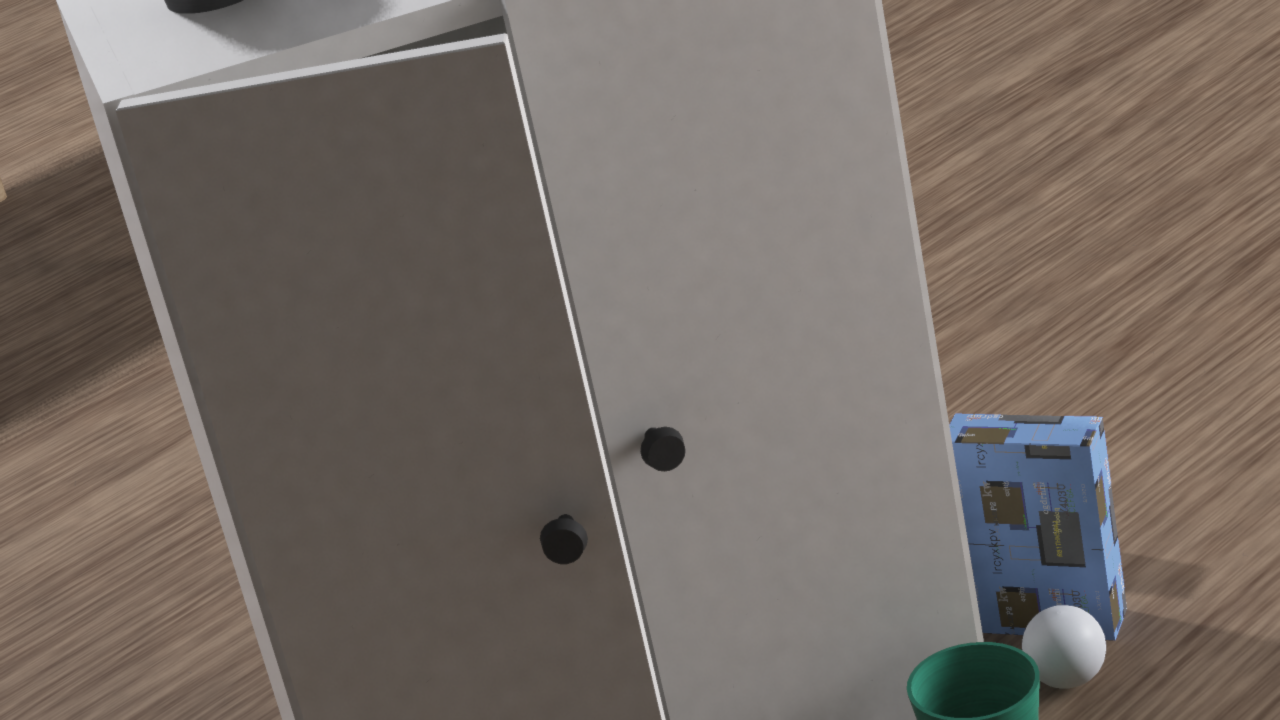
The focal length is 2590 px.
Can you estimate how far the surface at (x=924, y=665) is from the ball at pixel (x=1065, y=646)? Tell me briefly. Looks like 0.12 metres.
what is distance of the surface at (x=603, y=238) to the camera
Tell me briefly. The depth is 1.53 metres.
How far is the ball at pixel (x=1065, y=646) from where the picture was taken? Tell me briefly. It's roughly 1.75 metres from the lens.
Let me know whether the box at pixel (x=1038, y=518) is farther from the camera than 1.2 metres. Yes
